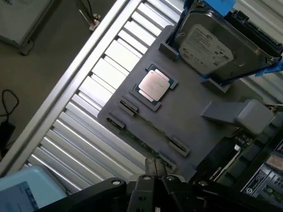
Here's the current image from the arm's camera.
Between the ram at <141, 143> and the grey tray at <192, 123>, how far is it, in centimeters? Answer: 9.4 centimeters
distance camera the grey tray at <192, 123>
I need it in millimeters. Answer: 328 millimeters
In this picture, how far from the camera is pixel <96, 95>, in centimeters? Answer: 33.7 centimeters
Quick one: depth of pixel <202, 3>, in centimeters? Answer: 17.9 centimeters
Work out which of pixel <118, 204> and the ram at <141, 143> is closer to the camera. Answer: Pixel <118, 204>
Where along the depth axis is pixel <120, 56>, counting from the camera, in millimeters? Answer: 336 millimeters
